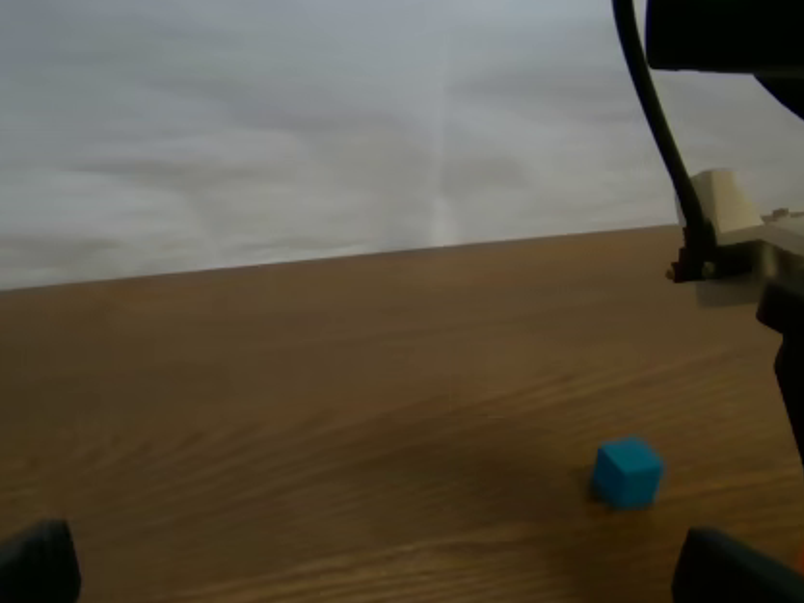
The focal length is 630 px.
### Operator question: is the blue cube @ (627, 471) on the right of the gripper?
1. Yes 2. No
1

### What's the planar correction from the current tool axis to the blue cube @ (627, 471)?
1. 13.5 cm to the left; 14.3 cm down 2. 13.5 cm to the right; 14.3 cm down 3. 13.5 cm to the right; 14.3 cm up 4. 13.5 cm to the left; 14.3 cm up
2

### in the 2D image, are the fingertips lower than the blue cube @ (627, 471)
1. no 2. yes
2

